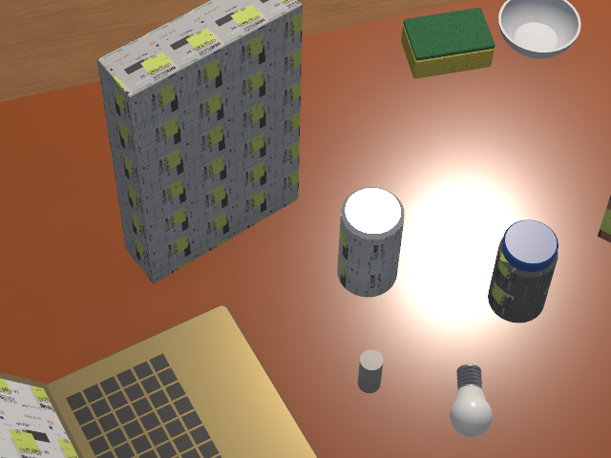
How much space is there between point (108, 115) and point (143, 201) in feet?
0.334

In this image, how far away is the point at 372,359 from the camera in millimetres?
1531

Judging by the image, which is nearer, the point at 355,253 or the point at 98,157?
the point at 355,253

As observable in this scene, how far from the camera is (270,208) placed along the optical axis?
1678mm

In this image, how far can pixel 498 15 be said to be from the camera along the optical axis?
5.959ft

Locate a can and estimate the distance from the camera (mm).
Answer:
(369,241), 1536 mm

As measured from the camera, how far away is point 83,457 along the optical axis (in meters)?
1.506

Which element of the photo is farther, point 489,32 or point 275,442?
point 489,32

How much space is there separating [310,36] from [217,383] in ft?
1.635

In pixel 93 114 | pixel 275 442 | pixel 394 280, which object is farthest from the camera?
pixel 93 114

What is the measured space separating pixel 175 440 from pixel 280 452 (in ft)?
0.352

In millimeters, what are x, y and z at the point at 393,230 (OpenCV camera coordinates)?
(91, 1, 1536)

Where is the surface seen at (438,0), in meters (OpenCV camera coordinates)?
(0.253, -0.435, 2.843)

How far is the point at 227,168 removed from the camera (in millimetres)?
1560

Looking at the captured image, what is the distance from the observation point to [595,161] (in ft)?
5.707

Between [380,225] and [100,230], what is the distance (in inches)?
13.23

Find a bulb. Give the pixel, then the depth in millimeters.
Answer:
(470, 404), 1512 millimeters

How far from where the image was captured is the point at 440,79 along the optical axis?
1805 mm

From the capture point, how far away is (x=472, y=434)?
151.6 centimetres
